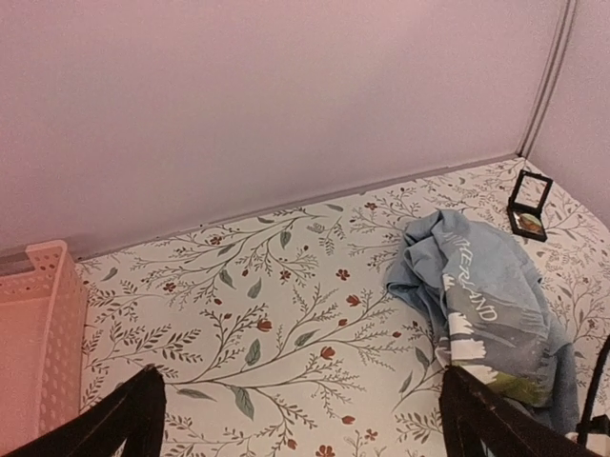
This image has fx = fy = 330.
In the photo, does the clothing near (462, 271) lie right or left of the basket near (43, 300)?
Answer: Right
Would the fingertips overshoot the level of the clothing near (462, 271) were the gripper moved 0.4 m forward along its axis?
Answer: Yep
